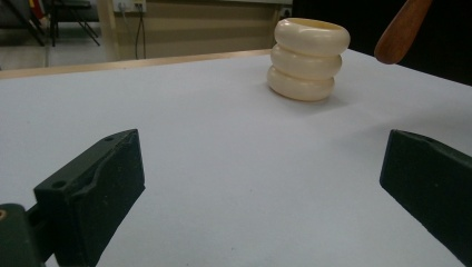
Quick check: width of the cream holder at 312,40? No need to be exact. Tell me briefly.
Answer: Probably around 10 centimeters.
